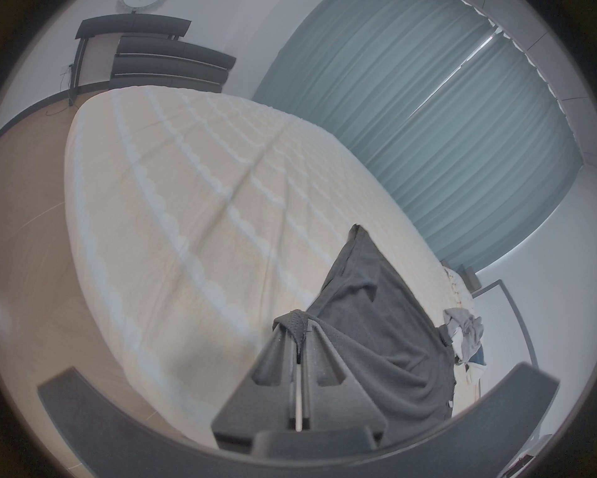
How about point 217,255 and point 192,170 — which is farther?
point 192,170

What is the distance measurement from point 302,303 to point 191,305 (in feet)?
0.365

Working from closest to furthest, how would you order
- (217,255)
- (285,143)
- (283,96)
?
1. (217,255)
2. (285,143)
3. (283,96)

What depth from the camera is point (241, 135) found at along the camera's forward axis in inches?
11.73

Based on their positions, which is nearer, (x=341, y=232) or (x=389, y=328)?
(x=389, y=328)

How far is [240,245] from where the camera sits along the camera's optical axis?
0.166 m

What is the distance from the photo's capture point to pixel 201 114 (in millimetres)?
255

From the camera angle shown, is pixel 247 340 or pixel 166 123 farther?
pixel 166 123

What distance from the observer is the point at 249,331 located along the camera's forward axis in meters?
0.126

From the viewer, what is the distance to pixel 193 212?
0.150 m

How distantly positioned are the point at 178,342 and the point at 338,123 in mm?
1835

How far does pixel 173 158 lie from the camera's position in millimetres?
166

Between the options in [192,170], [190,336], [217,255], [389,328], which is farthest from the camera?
[389,328]

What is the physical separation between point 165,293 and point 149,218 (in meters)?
0.074

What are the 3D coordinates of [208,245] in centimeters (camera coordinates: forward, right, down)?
(14.4, -8.7, 0.6)

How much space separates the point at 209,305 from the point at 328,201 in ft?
0.997

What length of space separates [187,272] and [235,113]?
0.435 meters

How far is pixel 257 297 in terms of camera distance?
147 mm

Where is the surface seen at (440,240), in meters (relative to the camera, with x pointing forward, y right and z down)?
(1.300, 1.422, 0.012)

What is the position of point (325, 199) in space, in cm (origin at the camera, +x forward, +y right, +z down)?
(34.8, 6.0, -8.6)

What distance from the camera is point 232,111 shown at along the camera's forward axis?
340 millimetres

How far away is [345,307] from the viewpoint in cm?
18.9

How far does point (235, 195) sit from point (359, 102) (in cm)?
170.0
